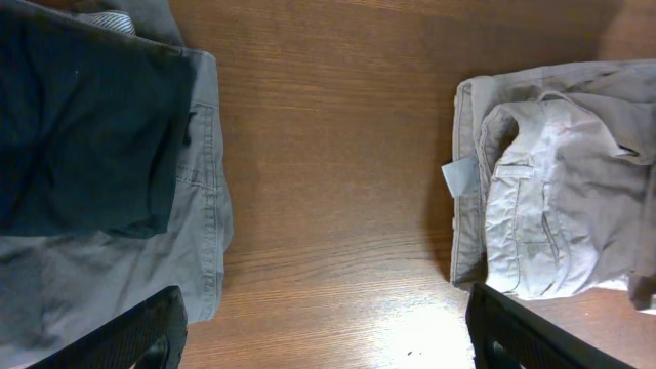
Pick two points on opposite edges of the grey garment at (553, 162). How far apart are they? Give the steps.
Actual span: about 25.4 cm
Opposite edges: (552, 297), (554, 67)
Span in the image = sqrt((554 - 552)^2 + (297 - 67)^2) = 230 px
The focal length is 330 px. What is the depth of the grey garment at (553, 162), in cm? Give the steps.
Depth = focal length * actual span / span in the image = 330 * 25.4 / 230 = 36.4 cm
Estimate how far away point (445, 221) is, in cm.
37.3
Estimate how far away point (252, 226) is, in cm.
31.5
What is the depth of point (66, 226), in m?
0.194
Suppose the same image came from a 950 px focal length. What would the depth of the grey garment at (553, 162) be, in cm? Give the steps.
Depth = focal length * actual span / span in the image = 950 * 25.4 / 230 = 104.9 cm
